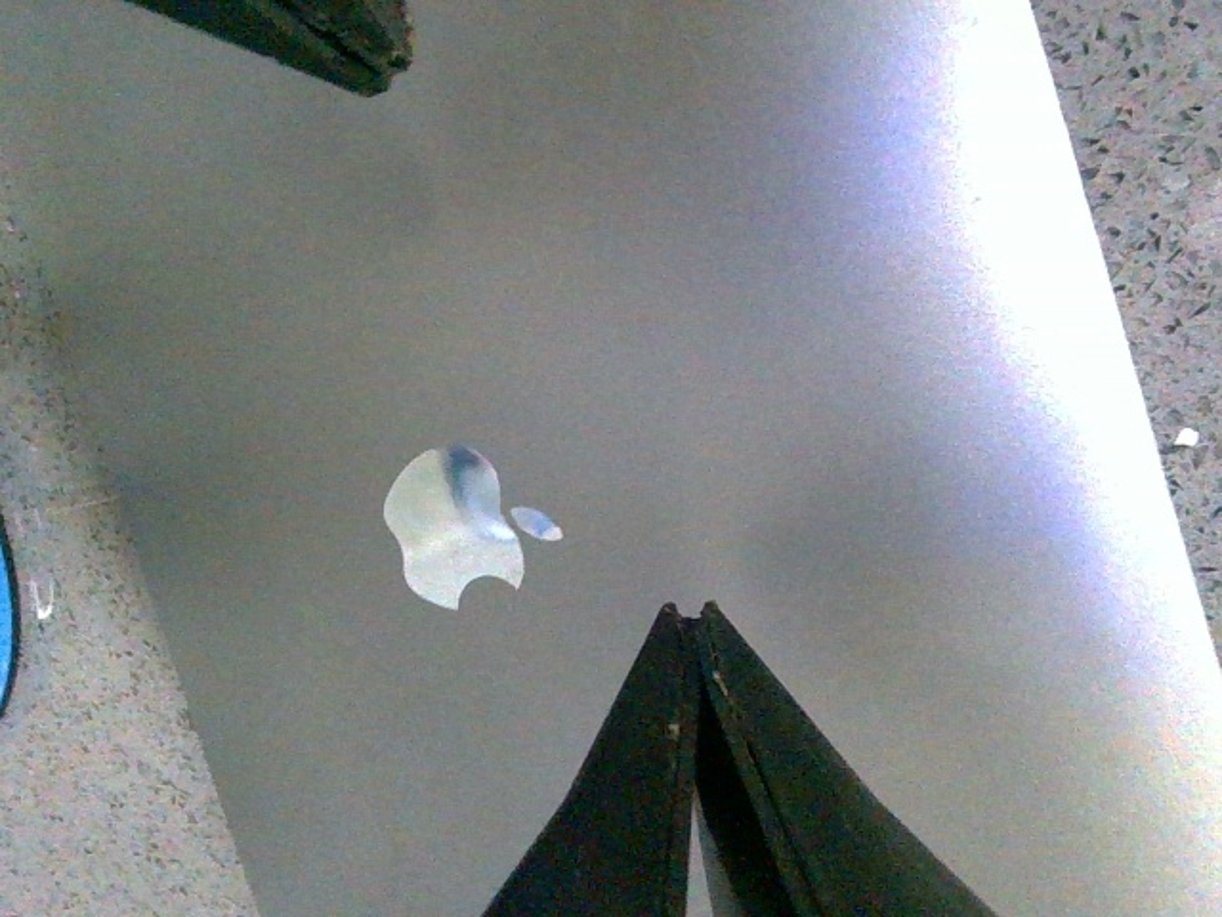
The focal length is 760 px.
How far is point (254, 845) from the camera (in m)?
0.207
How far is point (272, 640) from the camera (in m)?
0.192
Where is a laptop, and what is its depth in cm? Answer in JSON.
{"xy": [745, 276], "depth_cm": 12.6}
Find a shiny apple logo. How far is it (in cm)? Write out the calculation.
Pixel: (443, 516)
Edge pixels: (426, 453), (469, 582)
Span in pixels = √((469 - 426)² + (582 - 453)²) = 136 px
True span ≈ 2.9 cm
Depth = focal length · true span / span in pixels = 760 · 2.9 / 136 = 16.2 cm
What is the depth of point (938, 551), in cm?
12.2
